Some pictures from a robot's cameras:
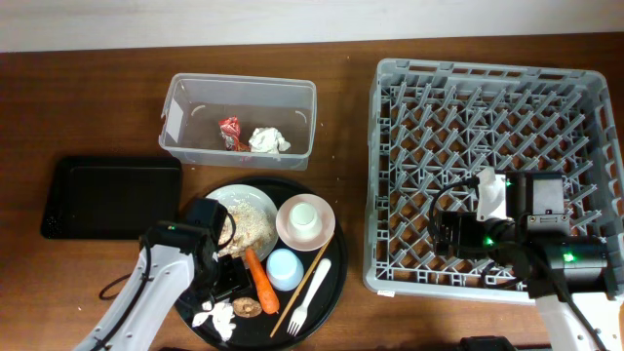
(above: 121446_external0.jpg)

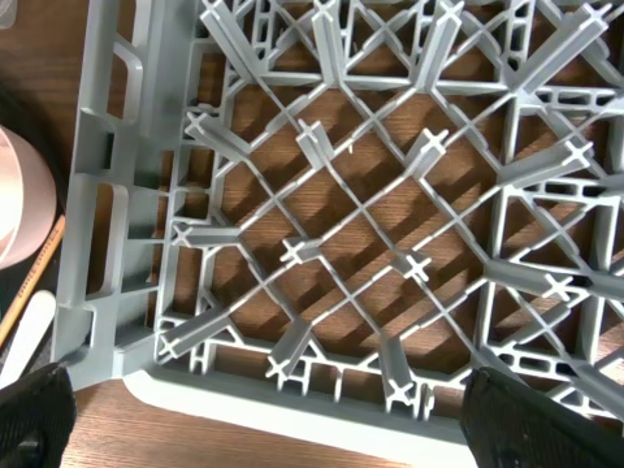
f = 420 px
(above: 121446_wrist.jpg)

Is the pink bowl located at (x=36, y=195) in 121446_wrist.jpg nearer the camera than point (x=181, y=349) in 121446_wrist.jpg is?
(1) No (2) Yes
(1) No
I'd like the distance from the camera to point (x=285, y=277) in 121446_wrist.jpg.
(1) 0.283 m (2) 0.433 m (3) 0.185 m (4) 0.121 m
(1) 0.283 m
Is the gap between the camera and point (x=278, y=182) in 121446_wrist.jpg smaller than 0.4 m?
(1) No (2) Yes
(2) Yes
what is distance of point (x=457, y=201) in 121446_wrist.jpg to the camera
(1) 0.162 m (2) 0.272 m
(2) 0.272 m
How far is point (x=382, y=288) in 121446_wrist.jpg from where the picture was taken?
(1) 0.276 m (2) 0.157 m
(1) 0.276 m
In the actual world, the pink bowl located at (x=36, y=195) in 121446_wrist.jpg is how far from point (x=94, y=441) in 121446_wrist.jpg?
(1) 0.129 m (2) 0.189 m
(2) 0.189 m
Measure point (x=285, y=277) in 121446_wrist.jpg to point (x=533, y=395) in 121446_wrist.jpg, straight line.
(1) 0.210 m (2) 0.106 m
(1) 0.210 m
